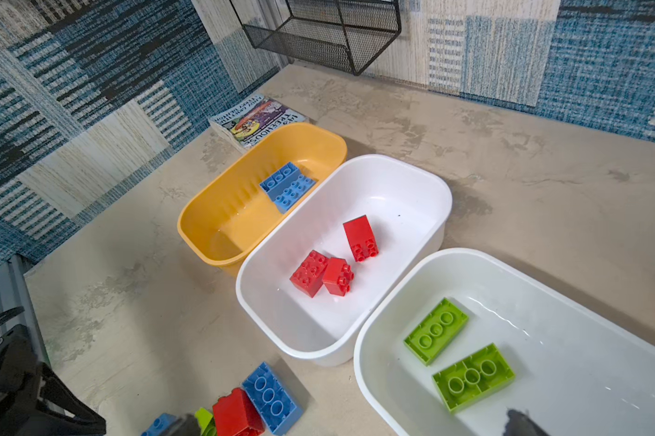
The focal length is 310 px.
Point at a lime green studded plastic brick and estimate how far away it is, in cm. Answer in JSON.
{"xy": [481, 372], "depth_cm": 27.7}
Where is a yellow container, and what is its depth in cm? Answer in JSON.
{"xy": [225, 220], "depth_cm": 50.1}
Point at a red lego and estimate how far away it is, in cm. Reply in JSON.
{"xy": [237, 420], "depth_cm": 30.0}
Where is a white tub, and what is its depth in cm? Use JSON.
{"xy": [379, 187], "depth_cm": 43.6}
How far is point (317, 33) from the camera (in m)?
0.675
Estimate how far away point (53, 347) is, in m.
0.460
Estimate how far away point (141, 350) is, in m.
0.414
